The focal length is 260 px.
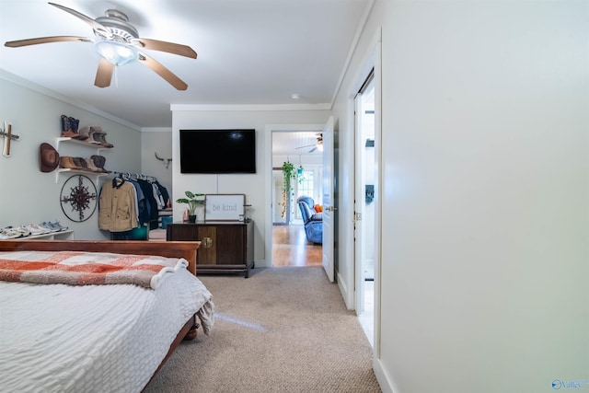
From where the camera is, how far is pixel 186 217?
12.0 ft

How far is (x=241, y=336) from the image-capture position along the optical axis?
2012mm

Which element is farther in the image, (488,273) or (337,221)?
(337,221)

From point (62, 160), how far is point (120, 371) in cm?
354

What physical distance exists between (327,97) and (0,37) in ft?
10.4

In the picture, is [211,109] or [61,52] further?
[211,109]

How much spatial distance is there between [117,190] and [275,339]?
3571mm

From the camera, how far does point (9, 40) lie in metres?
2.14

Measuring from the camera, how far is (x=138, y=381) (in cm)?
104

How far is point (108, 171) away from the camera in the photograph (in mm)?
3961

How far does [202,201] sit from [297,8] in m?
2.82

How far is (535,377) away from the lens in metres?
0.55

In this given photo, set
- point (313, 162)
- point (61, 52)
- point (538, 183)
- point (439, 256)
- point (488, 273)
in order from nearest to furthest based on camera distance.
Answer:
point (538, 183)
point (488, 273)
point (439, 256)
point (61, 52)
point (313, 162)

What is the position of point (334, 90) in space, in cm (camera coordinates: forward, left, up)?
(326, -51, 134)

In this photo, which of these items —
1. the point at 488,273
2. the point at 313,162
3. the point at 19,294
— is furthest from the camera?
the point at 313,162

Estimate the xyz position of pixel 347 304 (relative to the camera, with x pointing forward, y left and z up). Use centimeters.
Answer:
(246, -50, -103)

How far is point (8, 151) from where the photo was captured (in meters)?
2.72

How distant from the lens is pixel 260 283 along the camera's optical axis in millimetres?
3201

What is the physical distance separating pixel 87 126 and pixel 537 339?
4.89 m

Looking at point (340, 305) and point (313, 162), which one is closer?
point (340, 305)

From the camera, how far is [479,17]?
2.29ft

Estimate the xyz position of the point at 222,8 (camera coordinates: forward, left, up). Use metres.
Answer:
(1.78, 0.50, 1.29)

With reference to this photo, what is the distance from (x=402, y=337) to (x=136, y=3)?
253 centimetres
